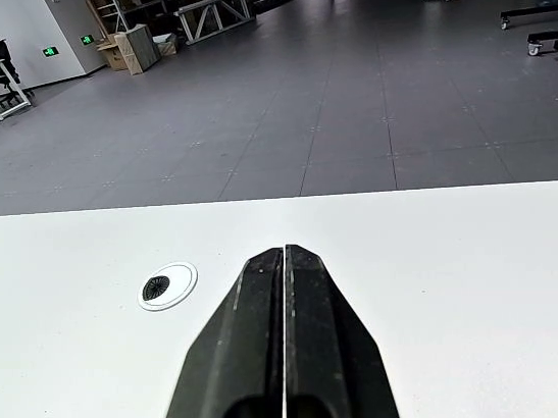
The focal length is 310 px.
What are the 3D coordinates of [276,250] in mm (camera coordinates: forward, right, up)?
(91, -1, -12)

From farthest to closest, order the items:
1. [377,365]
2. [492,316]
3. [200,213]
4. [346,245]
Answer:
1. [200,213]
2. [346,245]
3. [492,316]
4. [377,365]

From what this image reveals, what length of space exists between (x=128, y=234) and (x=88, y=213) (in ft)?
0.362

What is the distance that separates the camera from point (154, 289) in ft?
0.972

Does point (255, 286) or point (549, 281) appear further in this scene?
point (549, 281)

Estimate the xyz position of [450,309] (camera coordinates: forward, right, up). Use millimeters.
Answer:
(215, 121, -71)

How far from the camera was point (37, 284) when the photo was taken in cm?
34.4

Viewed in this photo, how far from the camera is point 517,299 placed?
0.691 ft

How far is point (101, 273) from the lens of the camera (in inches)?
13.13

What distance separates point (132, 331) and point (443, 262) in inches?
10.56

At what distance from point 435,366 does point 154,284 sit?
0.250 m

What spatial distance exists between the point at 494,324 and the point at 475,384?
4.6 cm

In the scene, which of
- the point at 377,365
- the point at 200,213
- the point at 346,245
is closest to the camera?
the point at 377,365

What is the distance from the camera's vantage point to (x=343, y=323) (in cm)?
6.4

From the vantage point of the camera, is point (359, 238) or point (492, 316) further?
point (359, 238)

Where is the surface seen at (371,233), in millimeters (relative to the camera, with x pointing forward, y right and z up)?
(290, 87, -24)

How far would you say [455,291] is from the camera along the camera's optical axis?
0.226 meters

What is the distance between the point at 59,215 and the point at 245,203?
294 mm

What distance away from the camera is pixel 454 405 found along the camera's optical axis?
16.9 cm

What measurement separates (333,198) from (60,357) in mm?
299

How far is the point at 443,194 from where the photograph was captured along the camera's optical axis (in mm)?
311

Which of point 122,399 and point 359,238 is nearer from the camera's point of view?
point 122,399

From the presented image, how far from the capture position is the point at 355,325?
0.064m
